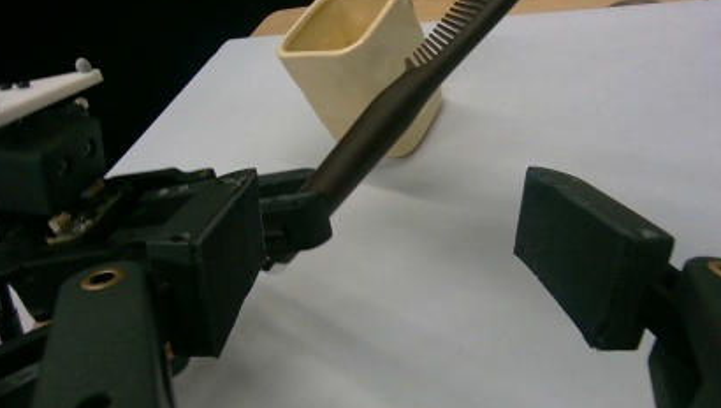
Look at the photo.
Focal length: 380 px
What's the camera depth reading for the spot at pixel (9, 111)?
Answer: 144 mm
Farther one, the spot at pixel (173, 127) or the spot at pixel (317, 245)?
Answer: the spot at pixel (173, 127)
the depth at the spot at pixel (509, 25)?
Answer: 358 mm
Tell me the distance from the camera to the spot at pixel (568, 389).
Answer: 183 mm
